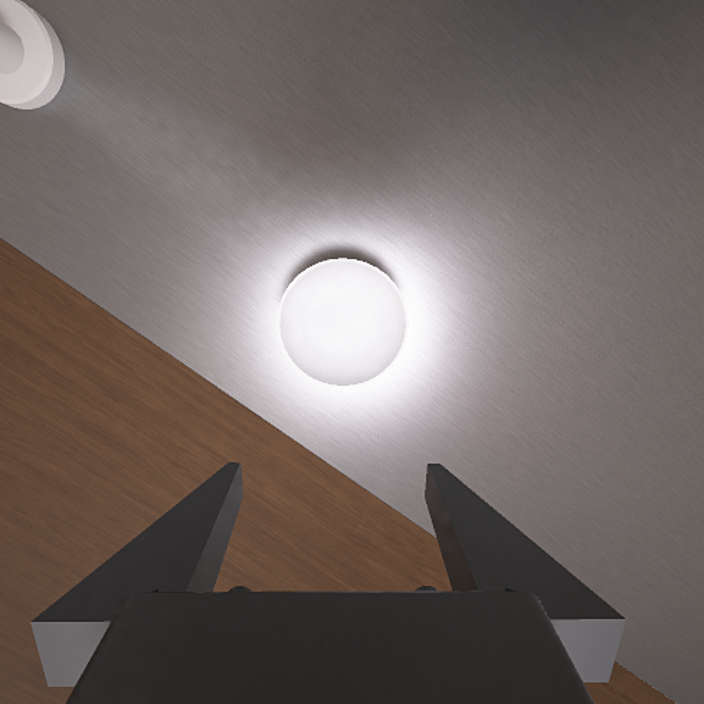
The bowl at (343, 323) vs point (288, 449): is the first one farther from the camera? no
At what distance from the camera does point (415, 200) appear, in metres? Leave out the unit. 0.442
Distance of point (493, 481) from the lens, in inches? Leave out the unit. 20.7
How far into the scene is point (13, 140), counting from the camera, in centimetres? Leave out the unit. 42.4
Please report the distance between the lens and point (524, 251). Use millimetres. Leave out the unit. 456
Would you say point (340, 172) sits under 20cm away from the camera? no
